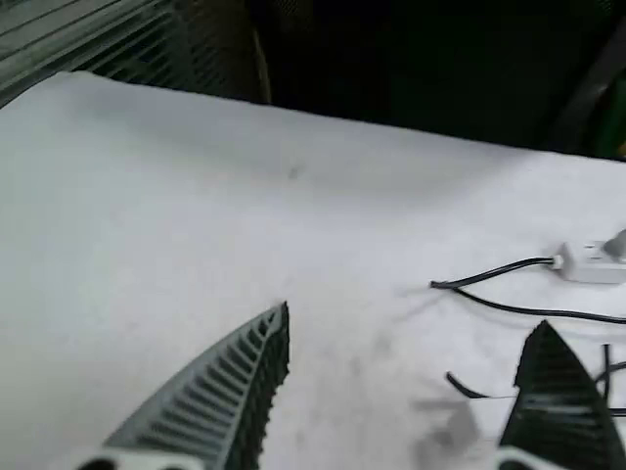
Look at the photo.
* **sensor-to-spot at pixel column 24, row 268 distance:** 30.2 centimeters
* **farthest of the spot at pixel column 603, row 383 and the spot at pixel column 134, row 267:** the spot at pixel column 134, row 267
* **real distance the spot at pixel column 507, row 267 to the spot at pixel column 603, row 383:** 8.8 centimeters
